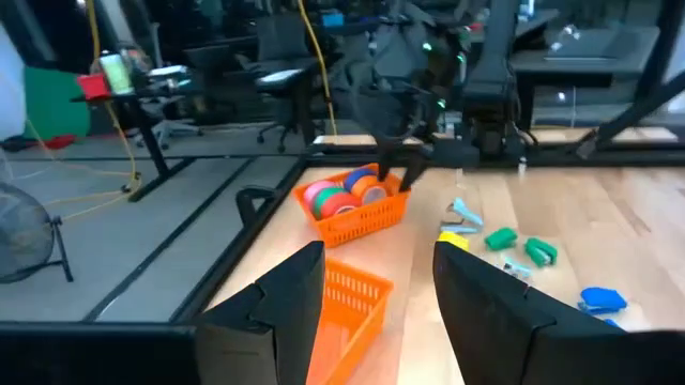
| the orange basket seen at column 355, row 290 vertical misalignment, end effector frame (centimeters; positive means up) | -17 |
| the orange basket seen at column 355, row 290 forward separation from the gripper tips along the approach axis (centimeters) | 22 |
